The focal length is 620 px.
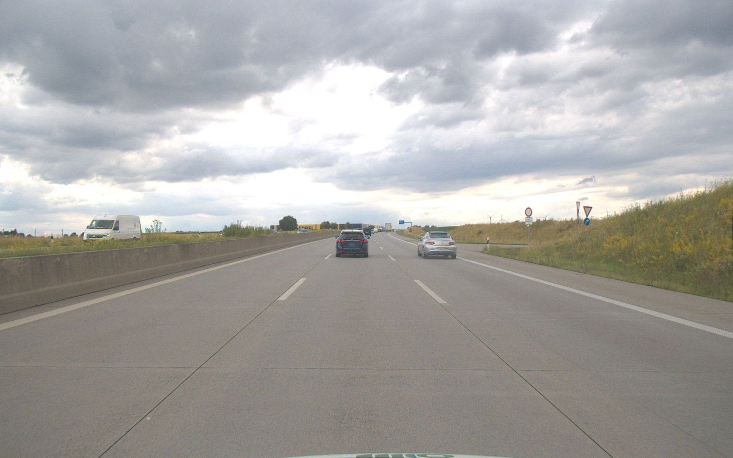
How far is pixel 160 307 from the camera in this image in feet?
39.4

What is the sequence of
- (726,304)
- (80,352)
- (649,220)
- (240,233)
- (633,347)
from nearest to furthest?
(80,352), (633,347), (726,304), (649,220), (240,233)

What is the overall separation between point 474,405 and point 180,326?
5.75m

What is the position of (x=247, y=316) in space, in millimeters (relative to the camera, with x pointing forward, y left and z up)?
(10887, 2213, -1537)

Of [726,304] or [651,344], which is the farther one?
[726,304]

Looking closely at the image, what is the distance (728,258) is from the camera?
20325mm

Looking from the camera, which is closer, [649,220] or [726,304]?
[726,304]

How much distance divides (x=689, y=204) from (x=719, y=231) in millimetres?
7326

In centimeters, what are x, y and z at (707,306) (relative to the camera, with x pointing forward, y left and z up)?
(1306, -709, -163)

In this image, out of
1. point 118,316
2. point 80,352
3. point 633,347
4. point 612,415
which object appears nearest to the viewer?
point 612,415

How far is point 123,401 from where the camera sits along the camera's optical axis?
5481 mm

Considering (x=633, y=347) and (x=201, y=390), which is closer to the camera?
(x=201, y=390)

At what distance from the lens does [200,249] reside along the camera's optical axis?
79.1 feet

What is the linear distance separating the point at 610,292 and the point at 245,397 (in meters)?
12.4

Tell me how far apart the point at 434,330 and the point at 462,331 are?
435 millimetres

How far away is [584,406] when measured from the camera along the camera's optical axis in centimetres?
544

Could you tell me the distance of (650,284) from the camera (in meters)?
18.0

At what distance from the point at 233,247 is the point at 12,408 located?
83.7 feet

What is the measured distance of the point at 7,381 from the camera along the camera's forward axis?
20.3 feet

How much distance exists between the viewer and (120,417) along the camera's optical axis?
505 centimetres

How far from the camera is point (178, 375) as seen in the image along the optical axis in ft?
21.3

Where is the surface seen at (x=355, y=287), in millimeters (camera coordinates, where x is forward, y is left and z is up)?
(16475, 458, -1584)

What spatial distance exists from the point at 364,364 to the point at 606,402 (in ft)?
8.79
